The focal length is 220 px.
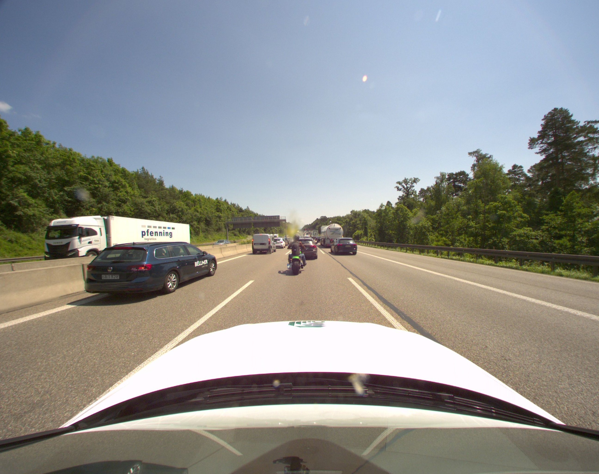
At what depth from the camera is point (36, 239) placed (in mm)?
28633

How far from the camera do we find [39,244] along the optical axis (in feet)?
90.6

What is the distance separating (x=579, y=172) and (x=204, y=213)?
282 ft

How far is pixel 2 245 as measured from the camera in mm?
24652

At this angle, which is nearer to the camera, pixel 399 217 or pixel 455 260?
pixel 455 260

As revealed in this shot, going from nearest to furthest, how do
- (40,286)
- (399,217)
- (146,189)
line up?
1. (40,286)
2. (399,217)
3. (146,189)

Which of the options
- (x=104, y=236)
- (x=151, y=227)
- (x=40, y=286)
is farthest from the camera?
(x=151, y=227)

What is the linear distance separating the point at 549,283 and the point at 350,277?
19.6ft

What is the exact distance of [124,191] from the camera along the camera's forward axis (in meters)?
44.7

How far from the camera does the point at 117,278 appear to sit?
519 cm

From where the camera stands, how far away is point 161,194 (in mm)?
58578

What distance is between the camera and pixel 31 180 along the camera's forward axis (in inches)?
1163

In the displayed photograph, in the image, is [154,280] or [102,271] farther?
[154,280]

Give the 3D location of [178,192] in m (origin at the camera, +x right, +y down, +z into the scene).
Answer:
(-39.66, -13.50, 71.11)

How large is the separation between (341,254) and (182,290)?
49.4 feet

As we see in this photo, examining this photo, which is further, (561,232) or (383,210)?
(383,210)

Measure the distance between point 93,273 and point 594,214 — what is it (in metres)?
41.8

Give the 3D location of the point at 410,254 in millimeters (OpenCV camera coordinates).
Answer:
(8762, 1535, 18380)

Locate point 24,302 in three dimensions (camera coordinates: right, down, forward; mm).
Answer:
(-6304, 1489, 5068)

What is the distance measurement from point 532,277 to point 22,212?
47.6 metres

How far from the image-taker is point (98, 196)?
134ft

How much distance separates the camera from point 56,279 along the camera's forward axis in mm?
5888

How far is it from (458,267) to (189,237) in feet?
110
